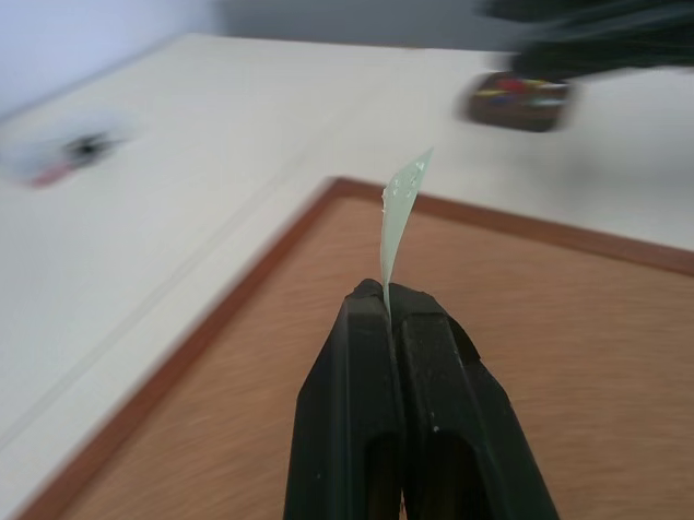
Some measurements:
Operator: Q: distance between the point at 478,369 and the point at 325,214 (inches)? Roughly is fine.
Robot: 9
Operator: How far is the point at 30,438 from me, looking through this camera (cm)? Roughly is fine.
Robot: 19
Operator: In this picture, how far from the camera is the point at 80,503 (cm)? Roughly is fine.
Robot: 17
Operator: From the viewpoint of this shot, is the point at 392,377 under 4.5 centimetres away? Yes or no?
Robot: No
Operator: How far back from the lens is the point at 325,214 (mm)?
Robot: 293
